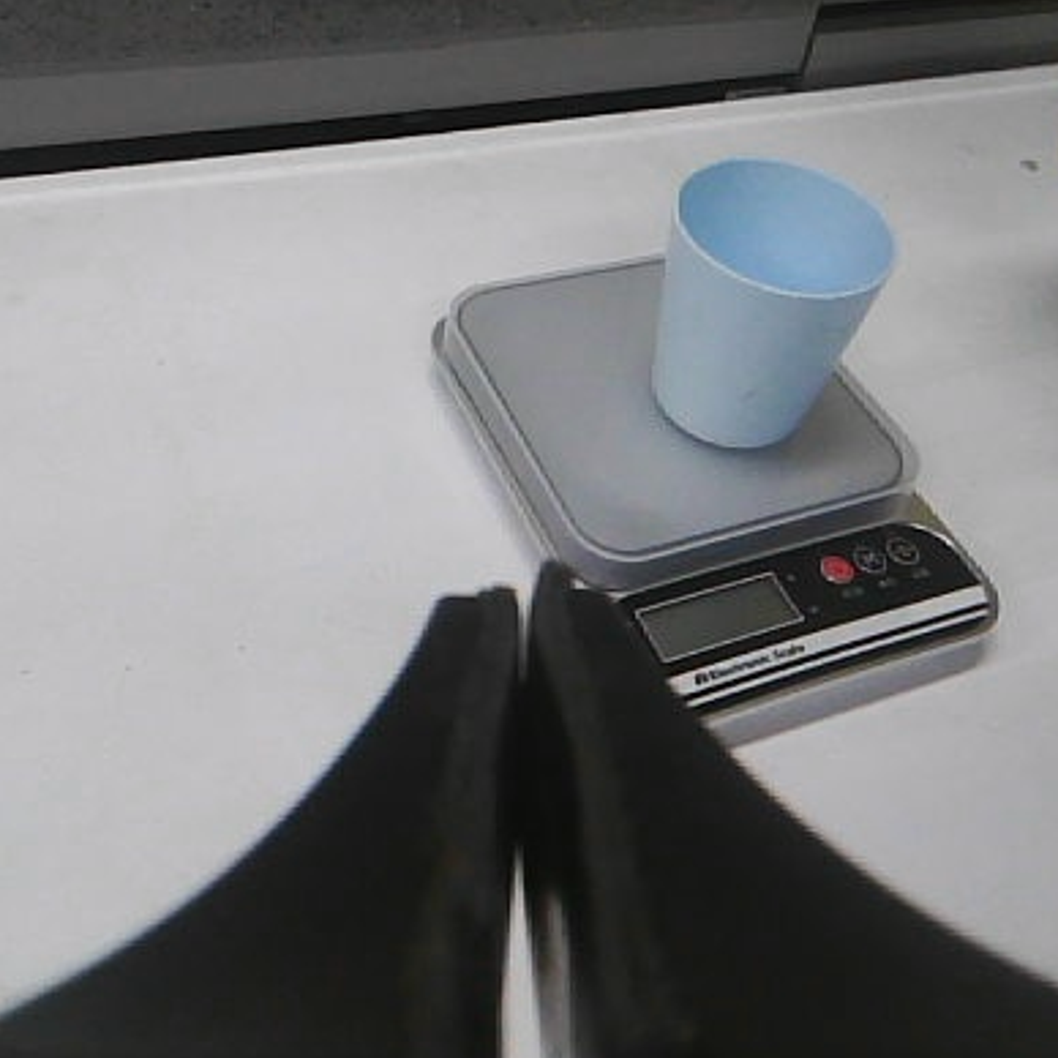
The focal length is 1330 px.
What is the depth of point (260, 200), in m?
0.61
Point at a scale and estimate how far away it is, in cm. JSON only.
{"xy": [794, 587], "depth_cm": 45.7}
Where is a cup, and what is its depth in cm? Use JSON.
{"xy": [781, 254], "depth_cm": 48.0}
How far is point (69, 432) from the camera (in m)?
0.49
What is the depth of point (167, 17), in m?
0.57
